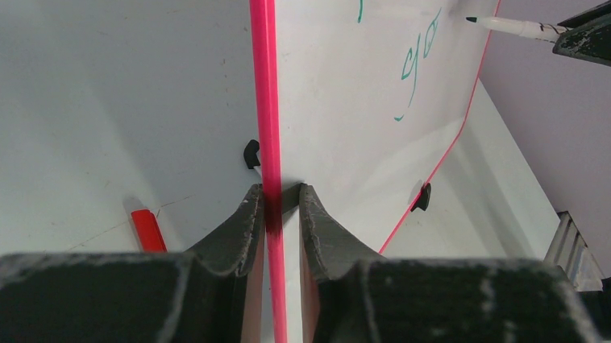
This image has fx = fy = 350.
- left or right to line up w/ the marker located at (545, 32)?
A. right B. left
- A.
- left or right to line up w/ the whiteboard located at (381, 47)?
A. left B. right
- B.
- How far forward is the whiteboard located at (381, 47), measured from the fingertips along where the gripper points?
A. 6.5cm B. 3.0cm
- A.
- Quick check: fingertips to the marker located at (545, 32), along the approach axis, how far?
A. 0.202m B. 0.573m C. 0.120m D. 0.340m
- C.
